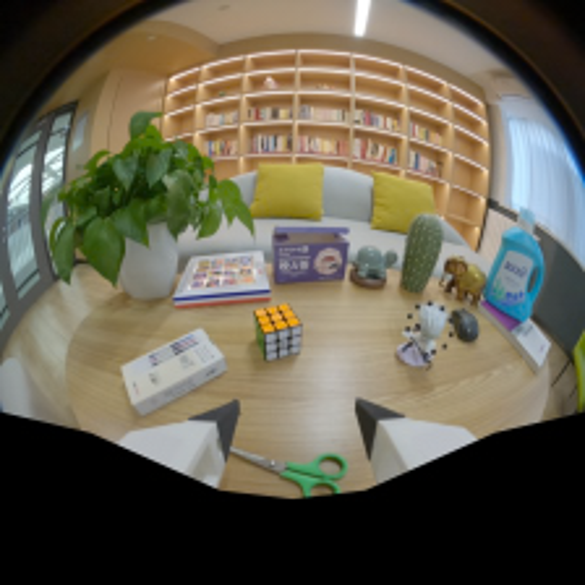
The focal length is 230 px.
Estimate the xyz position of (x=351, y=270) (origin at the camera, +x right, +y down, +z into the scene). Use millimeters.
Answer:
(135, -55, 512)

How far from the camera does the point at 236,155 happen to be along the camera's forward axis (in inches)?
82.72

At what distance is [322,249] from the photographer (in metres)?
0.463

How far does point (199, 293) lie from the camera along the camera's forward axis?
0.402m

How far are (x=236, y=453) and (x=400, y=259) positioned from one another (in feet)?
2.815

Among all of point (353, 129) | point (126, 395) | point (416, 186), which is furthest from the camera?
point (353, 129)

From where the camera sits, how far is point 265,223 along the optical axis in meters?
1.077

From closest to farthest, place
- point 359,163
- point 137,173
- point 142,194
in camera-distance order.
1. point 137,173
2. point 142,194
3. point 359,163

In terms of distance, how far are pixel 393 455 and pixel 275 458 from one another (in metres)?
0.173

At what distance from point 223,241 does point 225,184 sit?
420mm

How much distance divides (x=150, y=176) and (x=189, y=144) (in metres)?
0.185

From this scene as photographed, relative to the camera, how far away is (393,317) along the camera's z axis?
400 mm

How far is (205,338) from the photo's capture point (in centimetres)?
30.4

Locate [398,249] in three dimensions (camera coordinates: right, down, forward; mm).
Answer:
(451, -191, 890)

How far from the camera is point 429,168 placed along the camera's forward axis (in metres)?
1.901

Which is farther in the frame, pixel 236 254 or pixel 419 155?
pixel 419 155

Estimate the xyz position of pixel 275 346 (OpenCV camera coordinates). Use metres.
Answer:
(-0.023, 0.069, 0.297)

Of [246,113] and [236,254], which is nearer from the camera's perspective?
[236,254]

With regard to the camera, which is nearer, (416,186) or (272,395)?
(272,395)

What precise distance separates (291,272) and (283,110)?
230.8cm

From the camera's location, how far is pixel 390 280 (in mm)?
523

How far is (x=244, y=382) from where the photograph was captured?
0.275 m

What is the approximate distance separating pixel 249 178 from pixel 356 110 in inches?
62.41
